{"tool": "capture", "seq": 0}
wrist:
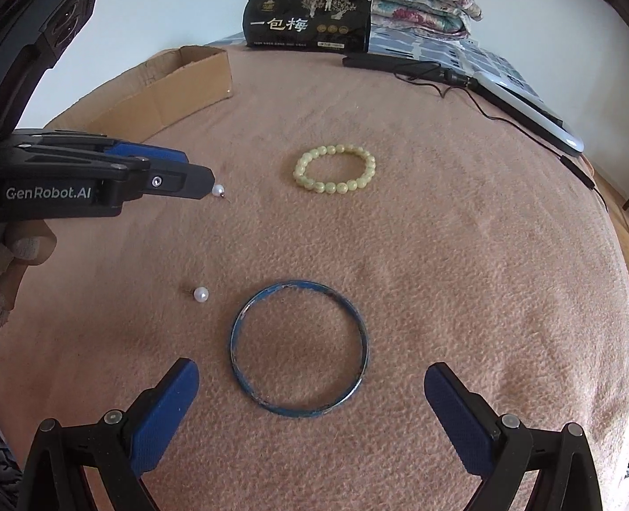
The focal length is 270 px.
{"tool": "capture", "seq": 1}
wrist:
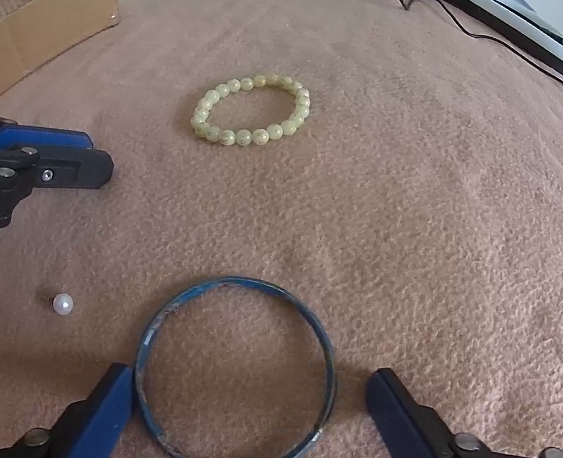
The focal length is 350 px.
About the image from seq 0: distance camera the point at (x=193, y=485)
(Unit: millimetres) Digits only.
86
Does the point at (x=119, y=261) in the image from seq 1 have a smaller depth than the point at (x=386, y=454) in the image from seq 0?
no
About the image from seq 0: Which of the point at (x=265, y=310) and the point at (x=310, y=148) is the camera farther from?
point at (x=310, y=148)
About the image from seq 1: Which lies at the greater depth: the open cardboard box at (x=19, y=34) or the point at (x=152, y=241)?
open cardboard box at (x=19, y=34)
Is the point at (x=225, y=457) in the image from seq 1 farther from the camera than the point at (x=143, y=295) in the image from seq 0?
no
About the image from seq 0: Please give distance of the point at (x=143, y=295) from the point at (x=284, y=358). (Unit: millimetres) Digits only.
95
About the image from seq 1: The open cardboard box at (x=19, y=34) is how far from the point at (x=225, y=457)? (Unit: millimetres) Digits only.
306
